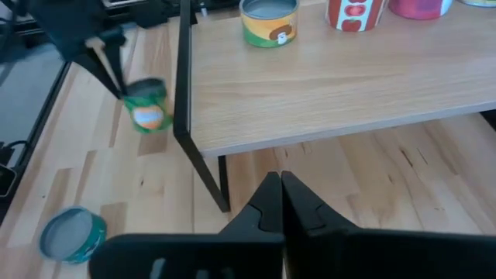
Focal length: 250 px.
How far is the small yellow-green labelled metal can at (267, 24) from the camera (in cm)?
26.9
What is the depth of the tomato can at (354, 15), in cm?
26.4
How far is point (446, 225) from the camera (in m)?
0.295
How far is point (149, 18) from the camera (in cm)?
30.9
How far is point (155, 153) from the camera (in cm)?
39.6
